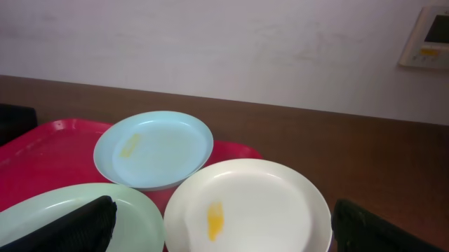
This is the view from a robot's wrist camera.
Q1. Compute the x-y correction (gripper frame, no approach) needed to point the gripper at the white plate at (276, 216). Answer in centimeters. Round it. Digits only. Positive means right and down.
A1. 6, 14

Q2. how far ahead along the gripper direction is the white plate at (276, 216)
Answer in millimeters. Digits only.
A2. 130

